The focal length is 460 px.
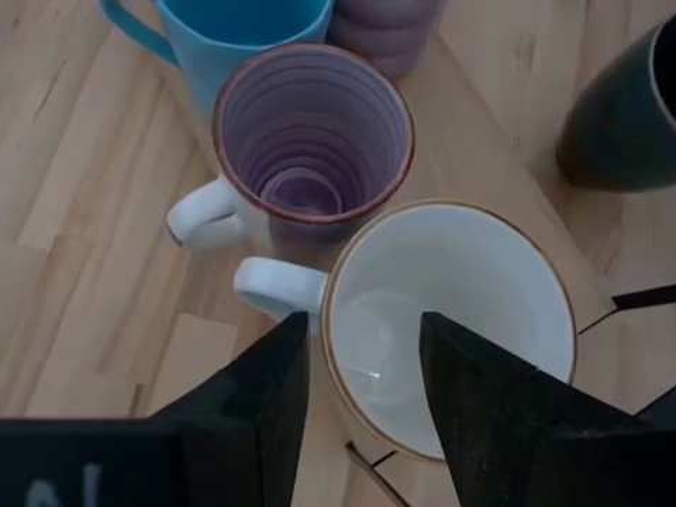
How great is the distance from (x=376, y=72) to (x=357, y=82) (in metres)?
0.011

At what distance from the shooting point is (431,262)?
0.696 feet

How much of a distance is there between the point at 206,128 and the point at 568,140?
0.271 meters

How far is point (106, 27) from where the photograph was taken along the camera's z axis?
361mm

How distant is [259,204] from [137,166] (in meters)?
0.194

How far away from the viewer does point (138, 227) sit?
31.9 cm

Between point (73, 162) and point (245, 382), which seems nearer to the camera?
point (245, 382)

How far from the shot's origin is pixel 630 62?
0.928 ft

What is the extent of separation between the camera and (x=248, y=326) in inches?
12.29

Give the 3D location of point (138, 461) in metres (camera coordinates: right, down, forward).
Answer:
(-0.015, 0.016, 0.034)

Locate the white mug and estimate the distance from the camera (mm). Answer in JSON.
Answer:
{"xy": [486, 276], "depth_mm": 193}

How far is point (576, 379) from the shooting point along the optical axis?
0.339 meters

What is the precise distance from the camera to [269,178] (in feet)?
0.920

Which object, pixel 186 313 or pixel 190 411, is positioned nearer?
pixel 190 411

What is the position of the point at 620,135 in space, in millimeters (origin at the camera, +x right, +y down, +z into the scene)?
(183, -76, 296)

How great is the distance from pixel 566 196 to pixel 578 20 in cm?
18.9

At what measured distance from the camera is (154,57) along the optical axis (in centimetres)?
35.9

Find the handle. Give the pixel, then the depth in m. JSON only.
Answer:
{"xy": [279, 286], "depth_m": 0.175}

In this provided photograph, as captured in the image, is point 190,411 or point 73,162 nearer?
point 190,411
